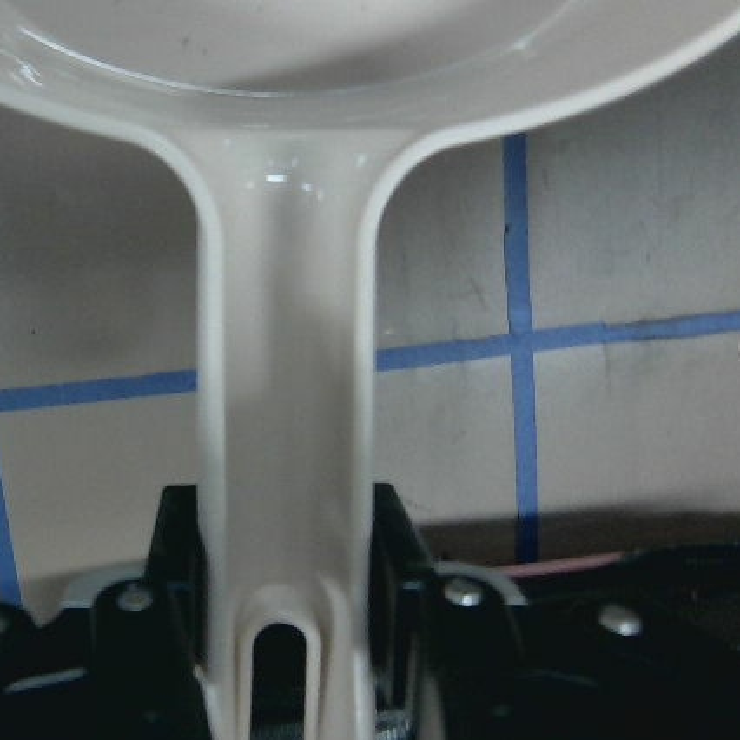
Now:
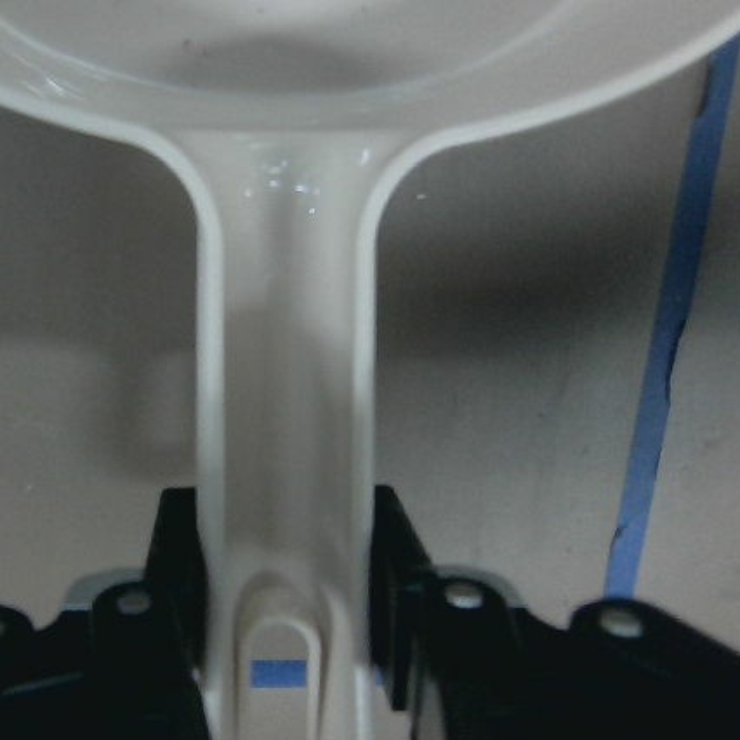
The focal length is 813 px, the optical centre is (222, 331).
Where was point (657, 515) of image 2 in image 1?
[534, 213]
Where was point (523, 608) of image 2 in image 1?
on the gripper
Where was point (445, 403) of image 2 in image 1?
hidden
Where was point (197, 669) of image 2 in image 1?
on the gripper
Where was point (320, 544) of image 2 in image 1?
moved
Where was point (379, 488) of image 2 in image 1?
on the gripper
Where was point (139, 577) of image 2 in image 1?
on the gripper
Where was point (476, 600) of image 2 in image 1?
on the gripper
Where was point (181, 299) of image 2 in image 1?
hidden
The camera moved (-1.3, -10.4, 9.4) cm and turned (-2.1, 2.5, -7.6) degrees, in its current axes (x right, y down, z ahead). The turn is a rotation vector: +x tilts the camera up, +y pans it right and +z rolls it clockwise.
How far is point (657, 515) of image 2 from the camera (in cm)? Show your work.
Same point in image 1: (534, 213)
Lens distortion: small
Without the rotation = (534, 213) rotated by (2.1, -2.5, 7.6) degrees = (510, 224)
Parallax in y = 224 − 515 = -291 px
Pixels from centre = 224 − 331 = -107 px
Depth = (focal length × move down − pixels from centre × move ahead) ÷ parallax = (813 × (-10.4) − (-107) × 9.4) ÷ (-291) = (-8455.2 − (-1005.8)) ÷ (-291) = -7449.4 ÷ (-291) = 25.6 cm
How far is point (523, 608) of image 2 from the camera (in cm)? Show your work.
Same point in image 1: it moves with the camera, so can't triangulate
Estimated depth ≈ 11.1 cm
